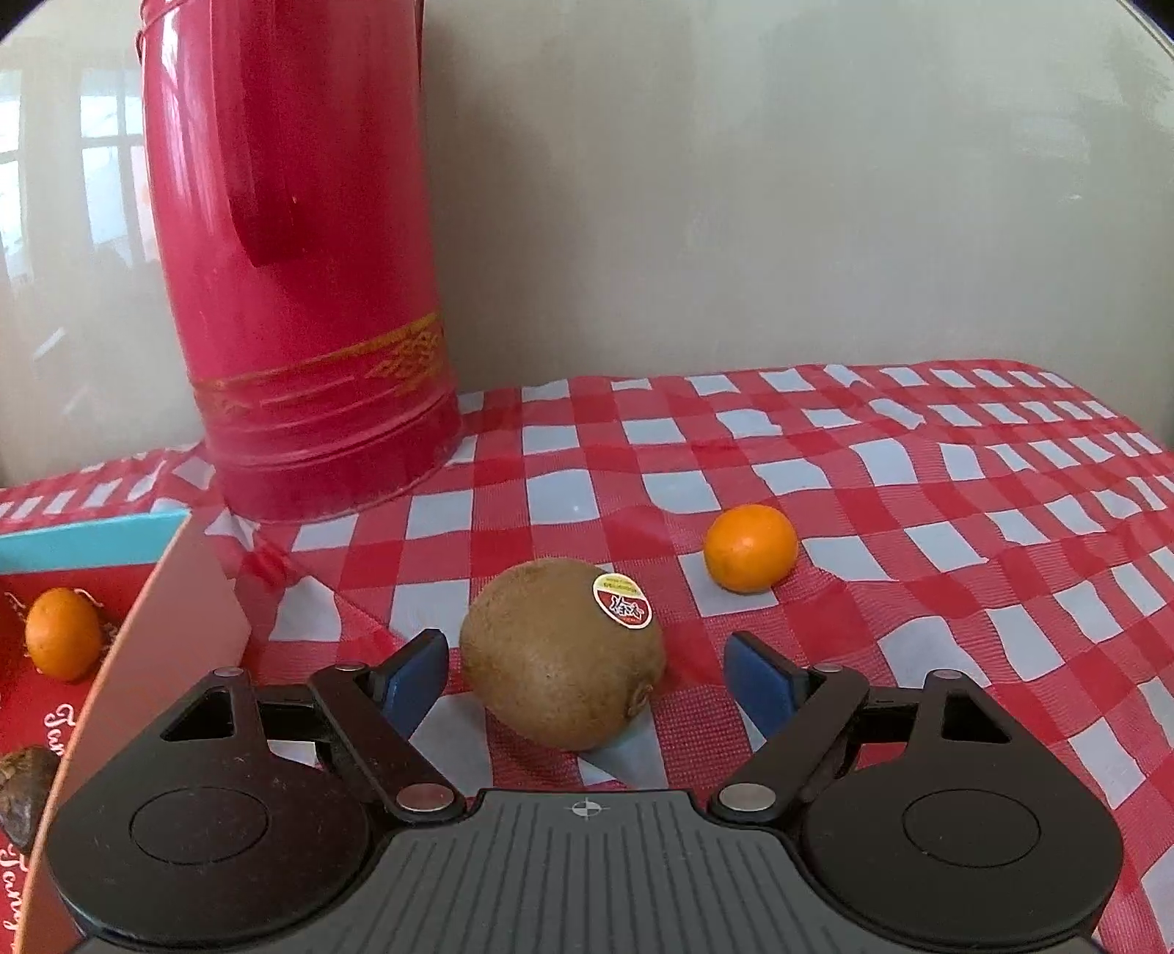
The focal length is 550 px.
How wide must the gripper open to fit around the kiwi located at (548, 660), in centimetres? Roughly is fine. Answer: 6 centimetres
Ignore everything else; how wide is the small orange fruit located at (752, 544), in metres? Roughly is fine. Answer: 0.04 metres
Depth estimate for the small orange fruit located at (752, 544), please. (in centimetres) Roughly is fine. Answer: 19 centimetres
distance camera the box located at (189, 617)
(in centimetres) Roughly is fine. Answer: 14 centimetres
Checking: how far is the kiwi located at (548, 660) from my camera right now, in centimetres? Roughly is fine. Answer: 14 centimetres
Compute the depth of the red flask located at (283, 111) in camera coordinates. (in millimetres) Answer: 142 millimetres
